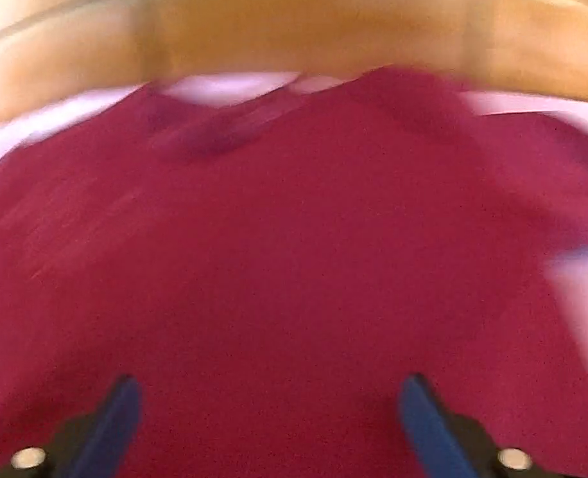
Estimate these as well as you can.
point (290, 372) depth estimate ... 16.8 cm
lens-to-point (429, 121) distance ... 30.3 cm
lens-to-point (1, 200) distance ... 26.9 cm
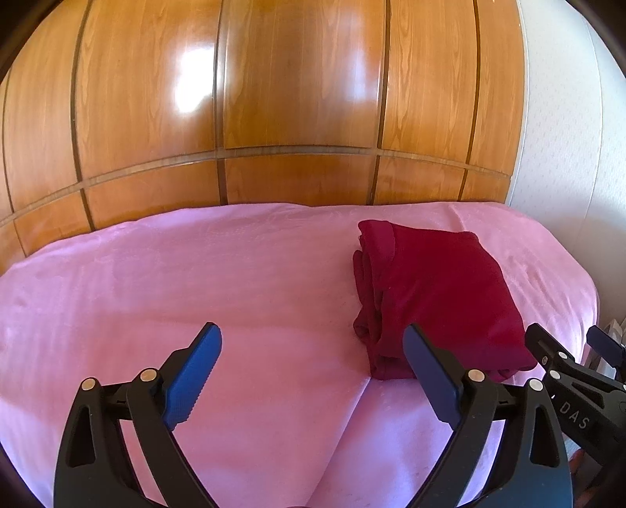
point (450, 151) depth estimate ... 63.4 cm
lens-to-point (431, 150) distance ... 61.8 cm
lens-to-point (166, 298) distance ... 30.2 cm
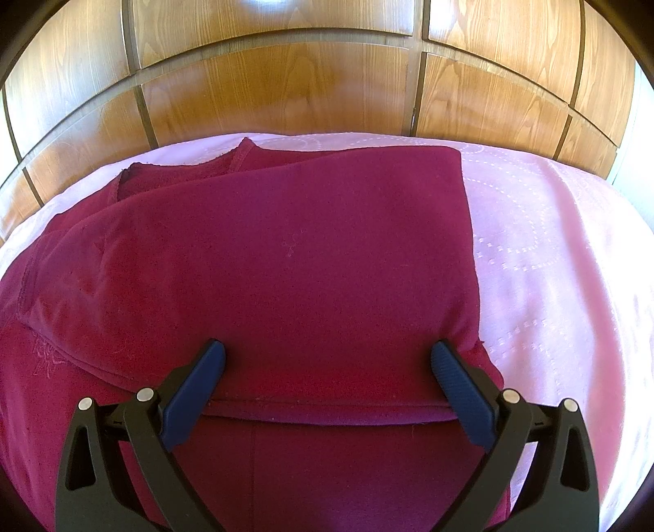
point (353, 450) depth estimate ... 8.1 cm
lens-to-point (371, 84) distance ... 24.3 cm
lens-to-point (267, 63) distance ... 21.3 cm
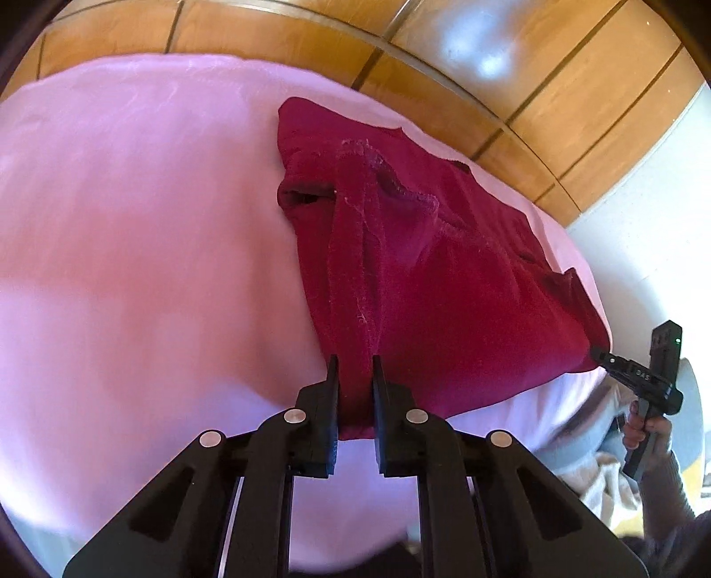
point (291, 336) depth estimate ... 13.8 cm
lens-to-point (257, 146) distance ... 20.4 cm
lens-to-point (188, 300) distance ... 11.8 cm
